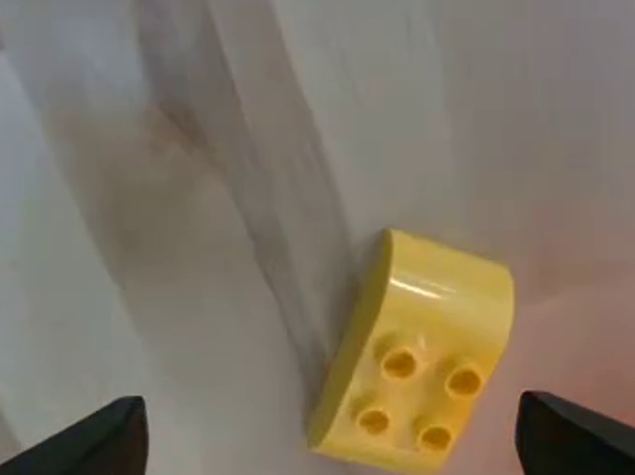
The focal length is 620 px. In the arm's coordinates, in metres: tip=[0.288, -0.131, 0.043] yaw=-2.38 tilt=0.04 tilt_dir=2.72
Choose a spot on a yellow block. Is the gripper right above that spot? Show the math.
Yellow block: pixel (413, 374)
Going straight down, the gripper lands at: (327, 315)
Offset right in the image: about 0.018 m
Offset up in the image: about -0.006 m
Image right, in the arm's axes = (cos(yaw), sin(yaw)) = (cos(-2.38), sin(-2.38)) = (-0.724, -0.690)
Image up, in the arm's axes = (-sin(yaw), cos(yaw)) = (0.690, -0.724)
Move = offset right * image right + offset up * image up = 0.018 * (-0.724, -0.690) + (-0.006) * (0.690, -0.724) = (-0.017, -0.008) m
Target = tip + move = (0.288, -0.131) + (-0.017, -0.008) = (0.271, -0.139) m
Distance to move = sqrt((-0.017)^2 + (-0.008)^2) = 0.019 m
Lined up (within 0.02 m)? 0.019 < 0.02, so yes
